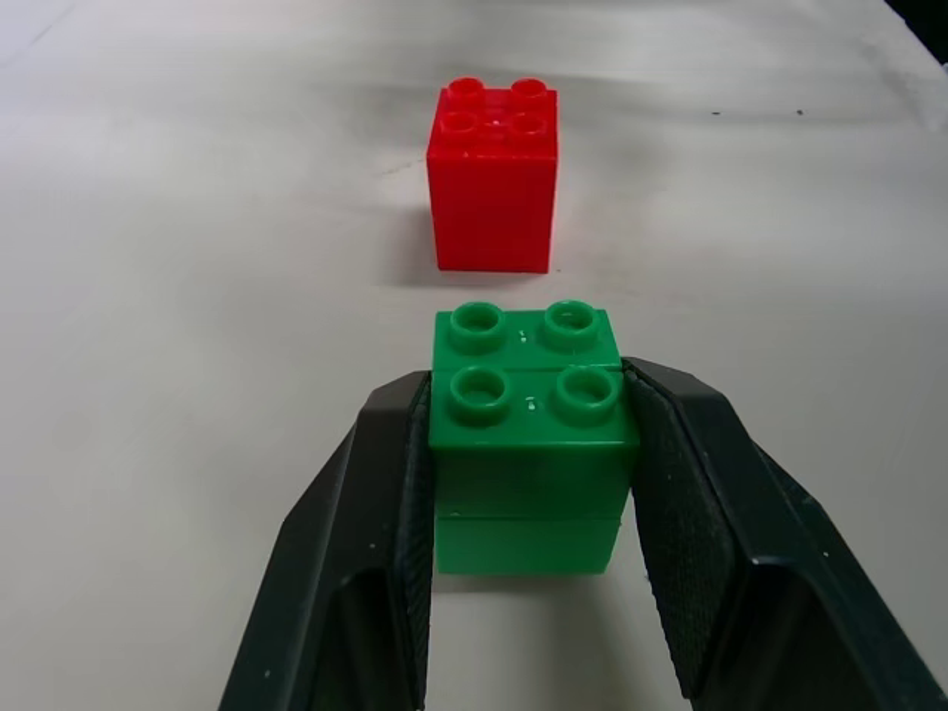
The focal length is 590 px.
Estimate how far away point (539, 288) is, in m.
0.155
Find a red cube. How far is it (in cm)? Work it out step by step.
Position in the image: (492, 147)
Endpoints: (489, 269), (494, 89)
Apparent size = √((494 - 489)² + (269 - 89)²) = 180 px
True size ≈ 4.5 cm
Depth = focal length · true size / apparent size = 590 · 4.5 / 180 = 14.8 cm
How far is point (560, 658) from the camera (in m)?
0.091
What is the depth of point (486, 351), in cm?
9.6
